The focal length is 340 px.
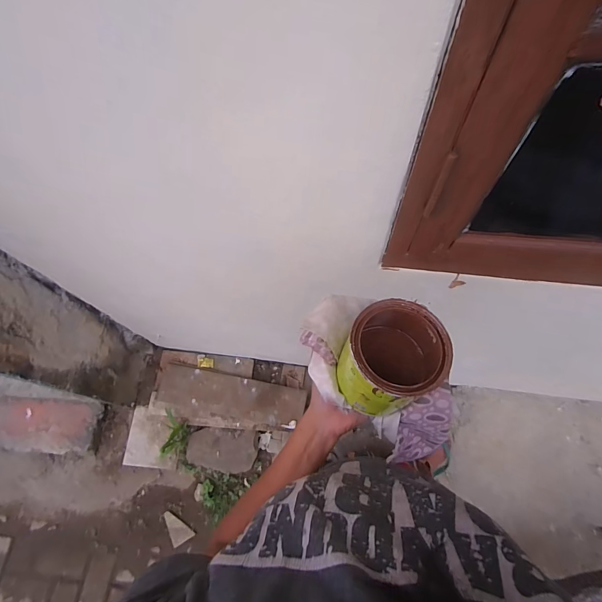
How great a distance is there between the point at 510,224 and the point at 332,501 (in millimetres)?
613

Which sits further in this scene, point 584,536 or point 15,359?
point 584,536

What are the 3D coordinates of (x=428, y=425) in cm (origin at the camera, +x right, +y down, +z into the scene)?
(16.5, 16.2, 43.2)

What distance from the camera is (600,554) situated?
115.1 cm

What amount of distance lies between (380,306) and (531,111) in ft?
0.81

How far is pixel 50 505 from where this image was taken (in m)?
1.35

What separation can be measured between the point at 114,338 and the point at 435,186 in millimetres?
1229

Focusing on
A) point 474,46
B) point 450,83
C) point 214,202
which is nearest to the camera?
point 474,46

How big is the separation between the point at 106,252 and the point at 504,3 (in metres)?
1.07

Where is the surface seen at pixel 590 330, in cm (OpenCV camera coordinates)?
(82.2, 8.5, 94.0)

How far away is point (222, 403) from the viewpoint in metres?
1.35

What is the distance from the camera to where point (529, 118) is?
34.6 centimetres

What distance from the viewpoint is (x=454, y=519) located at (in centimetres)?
26.4

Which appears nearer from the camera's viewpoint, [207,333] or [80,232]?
[80,232]

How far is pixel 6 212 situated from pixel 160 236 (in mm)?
380

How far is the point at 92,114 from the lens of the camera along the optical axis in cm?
87.4

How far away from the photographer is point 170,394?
4.627 ft

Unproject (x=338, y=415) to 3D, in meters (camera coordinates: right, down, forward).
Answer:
(0.048, 0.147, 0.428)

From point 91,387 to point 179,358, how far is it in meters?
0.36

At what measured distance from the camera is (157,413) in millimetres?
1410

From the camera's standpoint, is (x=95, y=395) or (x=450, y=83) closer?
(x=450, y=83)

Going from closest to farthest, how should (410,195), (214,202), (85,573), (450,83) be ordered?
(450,83)
(410,195)
(214,202)
(85,573)

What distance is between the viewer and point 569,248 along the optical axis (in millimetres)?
533
